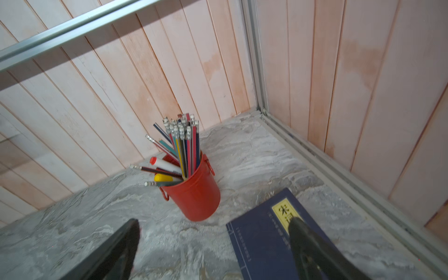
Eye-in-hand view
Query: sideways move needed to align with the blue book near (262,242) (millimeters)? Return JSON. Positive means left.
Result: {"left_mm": -74}
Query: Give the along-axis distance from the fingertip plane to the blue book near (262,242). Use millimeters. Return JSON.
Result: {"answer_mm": 92}
